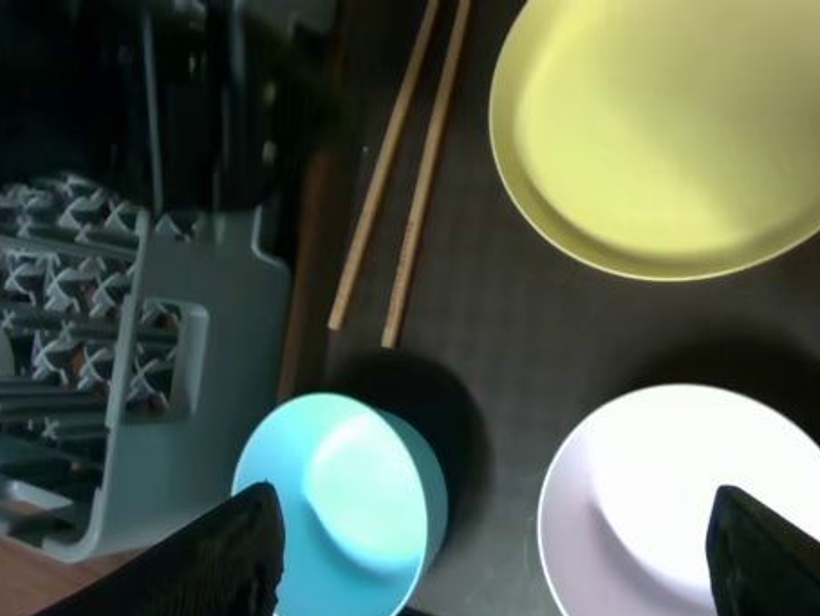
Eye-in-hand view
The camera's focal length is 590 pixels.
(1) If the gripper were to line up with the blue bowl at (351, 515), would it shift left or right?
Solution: left
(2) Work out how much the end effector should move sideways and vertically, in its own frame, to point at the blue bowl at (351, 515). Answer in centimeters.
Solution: 8 left, then 17 down
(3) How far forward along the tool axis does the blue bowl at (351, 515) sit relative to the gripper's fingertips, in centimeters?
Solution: 18
